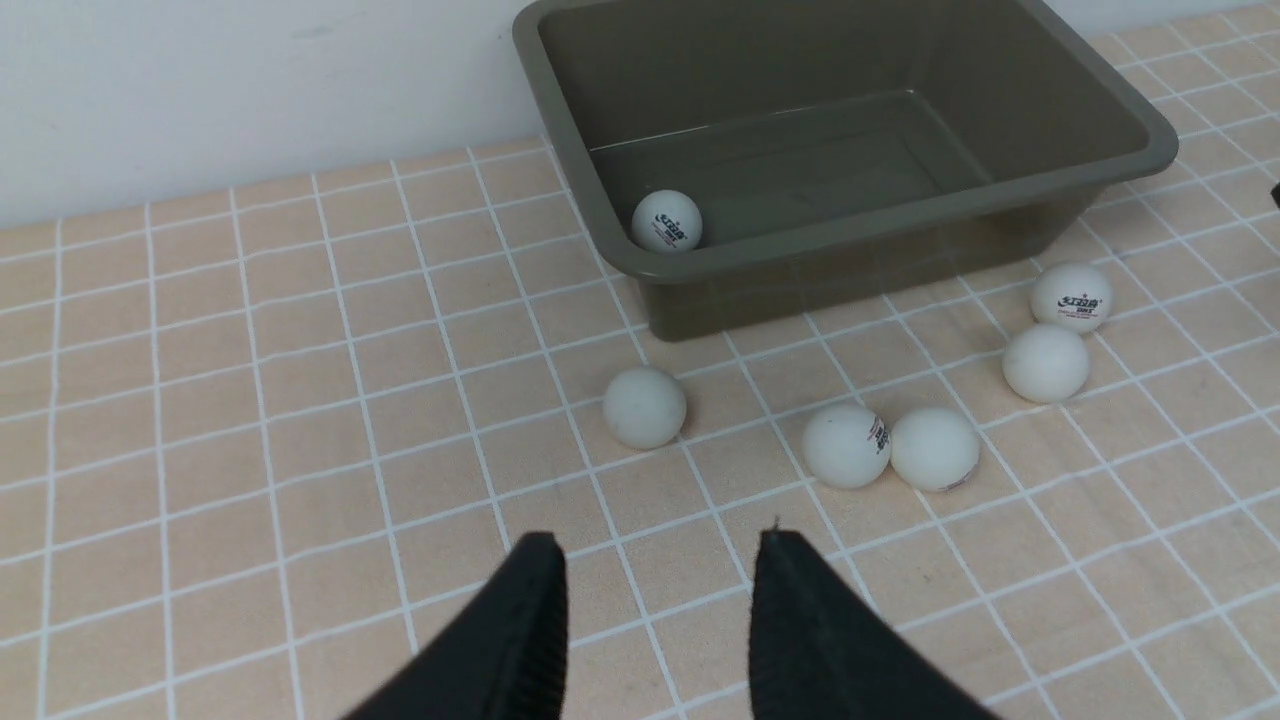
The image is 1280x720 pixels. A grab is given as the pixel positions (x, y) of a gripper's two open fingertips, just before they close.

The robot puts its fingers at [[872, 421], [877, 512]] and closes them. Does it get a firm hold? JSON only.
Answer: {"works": true}

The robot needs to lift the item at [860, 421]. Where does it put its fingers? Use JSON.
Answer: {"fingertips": [[787, 456], [978, 475]]}

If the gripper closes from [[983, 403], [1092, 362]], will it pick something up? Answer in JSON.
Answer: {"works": true}

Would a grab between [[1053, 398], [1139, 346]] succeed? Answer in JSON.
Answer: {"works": false, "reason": "finger_hits_object"}

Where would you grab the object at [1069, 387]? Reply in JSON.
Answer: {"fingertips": [[970, 399], [1102, 362]]}

